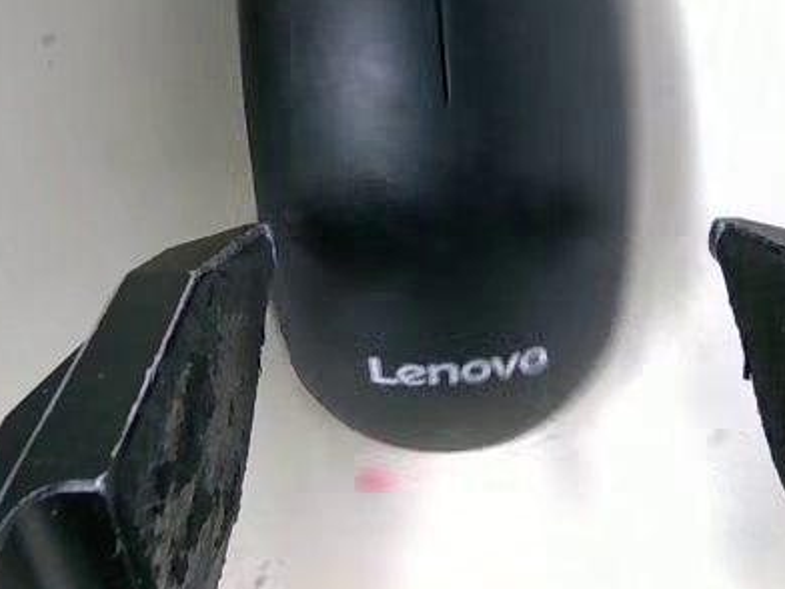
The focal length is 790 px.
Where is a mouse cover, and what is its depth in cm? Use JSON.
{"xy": [429, 67], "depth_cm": 10.9}
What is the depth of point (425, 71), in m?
0.109
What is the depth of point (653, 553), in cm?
15.1
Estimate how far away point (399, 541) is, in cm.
14.5
